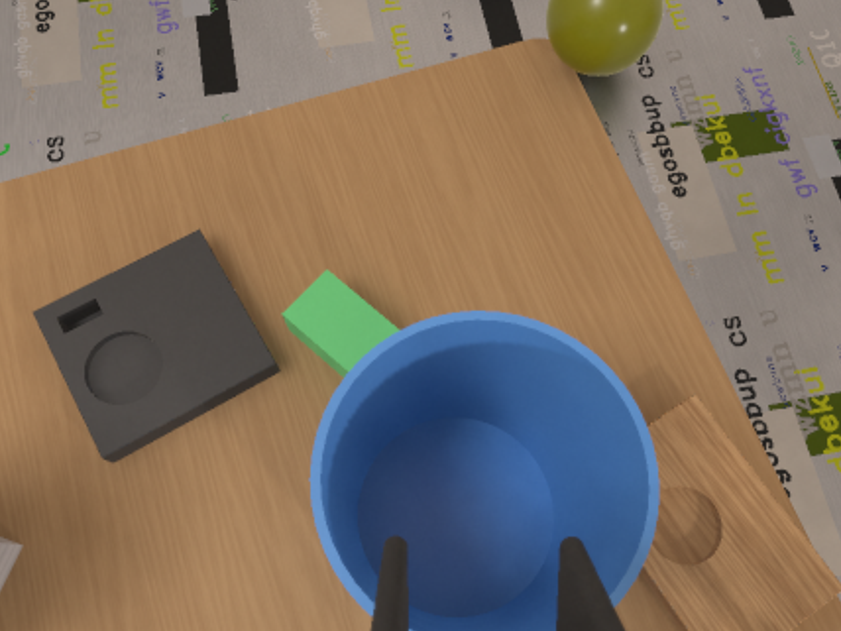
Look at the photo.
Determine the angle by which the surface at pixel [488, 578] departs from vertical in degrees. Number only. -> 90
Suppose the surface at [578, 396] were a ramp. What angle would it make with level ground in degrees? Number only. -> 89
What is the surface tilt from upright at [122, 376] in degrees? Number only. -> 90
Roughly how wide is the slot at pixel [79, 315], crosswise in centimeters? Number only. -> 1
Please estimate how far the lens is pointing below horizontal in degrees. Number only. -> 68
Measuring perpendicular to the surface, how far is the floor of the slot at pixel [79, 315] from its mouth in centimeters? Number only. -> 1
